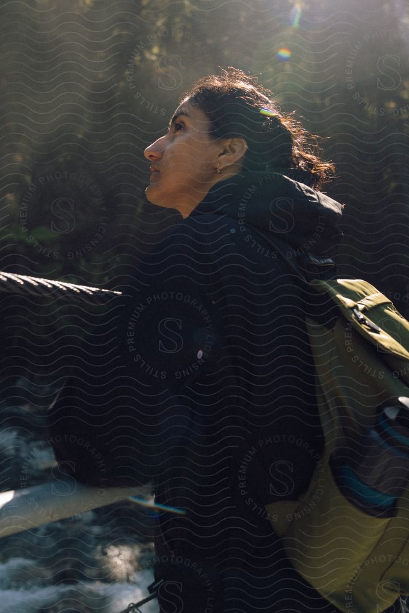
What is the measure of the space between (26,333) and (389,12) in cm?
265

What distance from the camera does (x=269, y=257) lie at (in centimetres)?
61

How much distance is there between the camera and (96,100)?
138 inches

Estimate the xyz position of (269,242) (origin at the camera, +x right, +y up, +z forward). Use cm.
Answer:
(6, 6, 63)

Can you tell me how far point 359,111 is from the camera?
365cm

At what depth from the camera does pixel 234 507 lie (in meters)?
0.61

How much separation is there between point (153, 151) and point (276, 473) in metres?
0.36

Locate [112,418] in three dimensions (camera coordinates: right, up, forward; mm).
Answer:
(-69, -85, 544)

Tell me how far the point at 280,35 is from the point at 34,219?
1.67 m

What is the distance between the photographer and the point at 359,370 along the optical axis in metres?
0.59

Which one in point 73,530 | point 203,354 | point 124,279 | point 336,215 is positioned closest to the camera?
point 203,354

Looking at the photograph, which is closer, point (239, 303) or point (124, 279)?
point (239, 303)

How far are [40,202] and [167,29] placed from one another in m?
1.08

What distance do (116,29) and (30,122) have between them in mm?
642

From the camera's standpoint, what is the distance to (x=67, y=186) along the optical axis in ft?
11.2

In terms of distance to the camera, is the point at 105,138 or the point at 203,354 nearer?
the point at 203,354

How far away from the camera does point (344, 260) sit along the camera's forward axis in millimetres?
3573

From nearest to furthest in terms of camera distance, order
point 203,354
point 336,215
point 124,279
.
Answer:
point 203,354, point 336,215, point 124,279

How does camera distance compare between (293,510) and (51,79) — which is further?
(51,79)

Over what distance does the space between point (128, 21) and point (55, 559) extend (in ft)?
9.06

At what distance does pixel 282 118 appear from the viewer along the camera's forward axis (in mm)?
782

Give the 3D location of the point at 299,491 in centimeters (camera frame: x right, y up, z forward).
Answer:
(8, -16, 61)

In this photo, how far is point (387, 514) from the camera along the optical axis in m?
0.56
